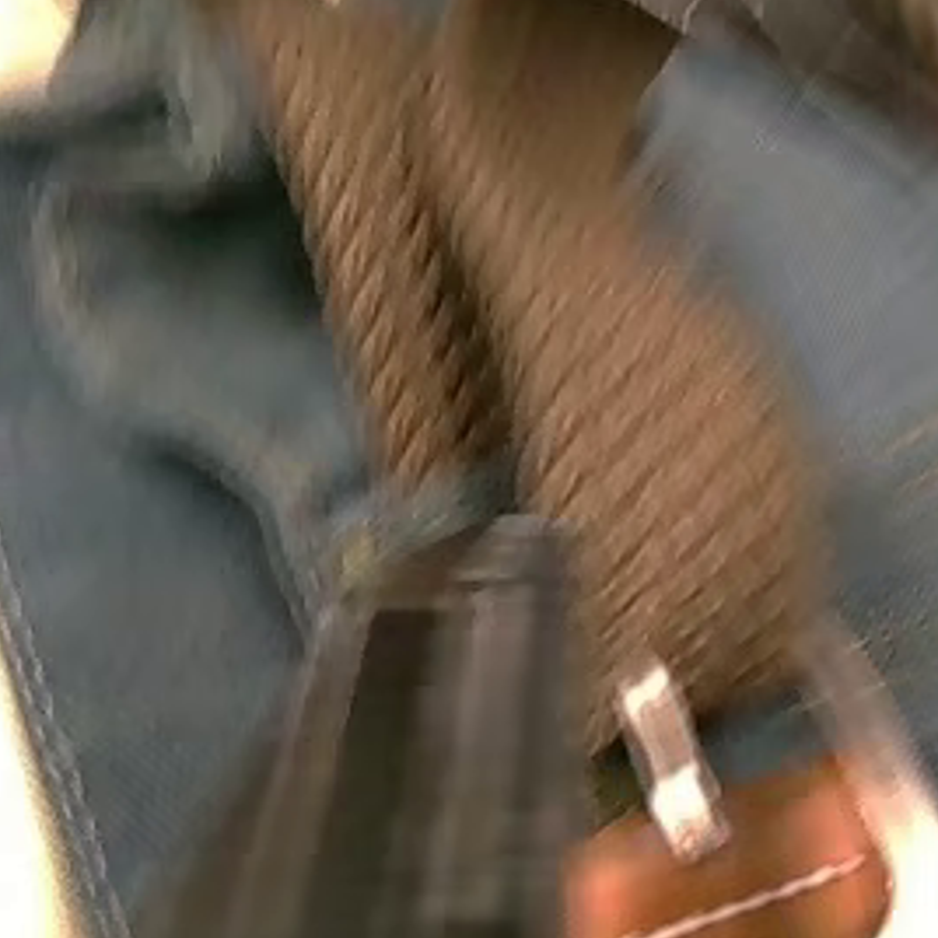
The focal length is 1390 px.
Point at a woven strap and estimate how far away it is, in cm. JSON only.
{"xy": [509, 313], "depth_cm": 13.6}
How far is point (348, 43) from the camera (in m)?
0.154
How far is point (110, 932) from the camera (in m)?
0.146
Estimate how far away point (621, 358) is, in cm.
13.3
